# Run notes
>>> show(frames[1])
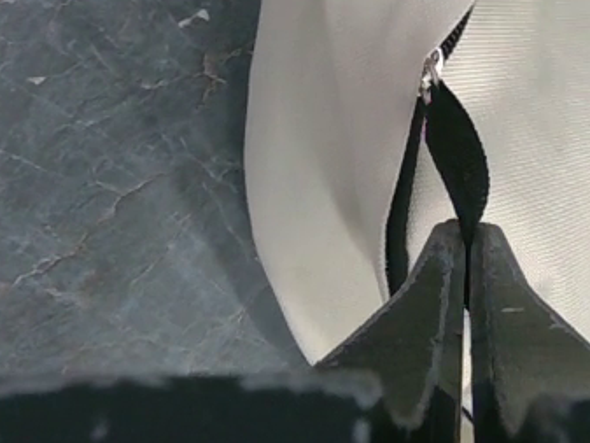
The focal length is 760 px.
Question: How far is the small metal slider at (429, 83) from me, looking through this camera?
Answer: Around 6.0 inches.

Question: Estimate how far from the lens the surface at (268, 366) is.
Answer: Around 10.4 inches.

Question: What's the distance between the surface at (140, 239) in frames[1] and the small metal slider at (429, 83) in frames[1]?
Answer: Around 4.6 inches.

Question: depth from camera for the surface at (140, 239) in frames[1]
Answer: Around 9.5 inches.

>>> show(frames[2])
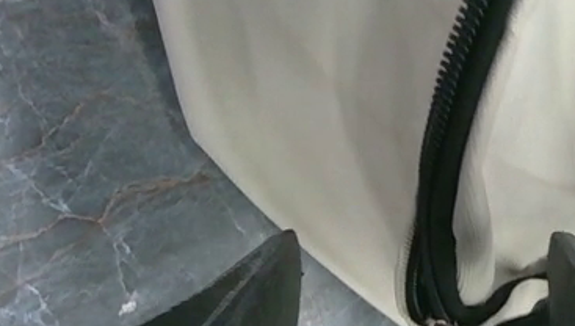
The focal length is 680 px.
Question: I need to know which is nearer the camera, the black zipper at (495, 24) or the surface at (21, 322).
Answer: The black zipper at (495, 24).

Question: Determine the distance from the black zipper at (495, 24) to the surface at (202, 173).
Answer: Around 4.5 inches.

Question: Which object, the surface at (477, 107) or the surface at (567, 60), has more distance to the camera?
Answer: The surface at (567, 60).

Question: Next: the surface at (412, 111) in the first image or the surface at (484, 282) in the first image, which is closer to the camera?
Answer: The surface at (484, 282) in the first image.

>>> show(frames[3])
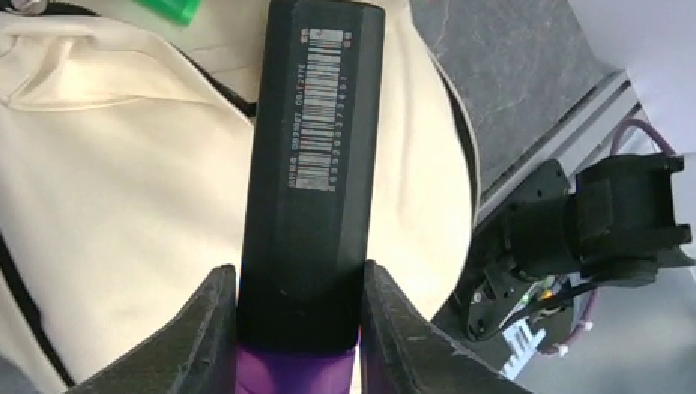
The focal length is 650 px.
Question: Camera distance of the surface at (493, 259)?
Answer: Around 20.7 inches.

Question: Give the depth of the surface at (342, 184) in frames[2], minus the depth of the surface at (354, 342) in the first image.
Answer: 3.8 inches.

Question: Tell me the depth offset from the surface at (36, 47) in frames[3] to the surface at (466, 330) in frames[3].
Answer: Around 10.0 inches.

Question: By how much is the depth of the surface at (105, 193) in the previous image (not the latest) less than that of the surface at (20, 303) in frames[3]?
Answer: 1.7 inches.

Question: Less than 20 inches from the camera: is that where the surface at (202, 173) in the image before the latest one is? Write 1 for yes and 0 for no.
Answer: 1

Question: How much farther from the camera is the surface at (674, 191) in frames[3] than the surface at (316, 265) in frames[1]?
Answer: 8.6 inches.

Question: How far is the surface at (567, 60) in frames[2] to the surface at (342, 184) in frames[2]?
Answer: Around 3.9 inches.

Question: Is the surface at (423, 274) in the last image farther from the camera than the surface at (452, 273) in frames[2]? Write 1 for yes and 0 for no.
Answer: 1

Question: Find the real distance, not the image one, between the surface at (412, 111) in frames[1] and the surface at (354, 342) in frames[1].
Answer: Around 3.0 inches.

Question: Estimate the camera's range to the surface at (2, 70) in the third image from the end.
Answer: Around 8.7 inches.

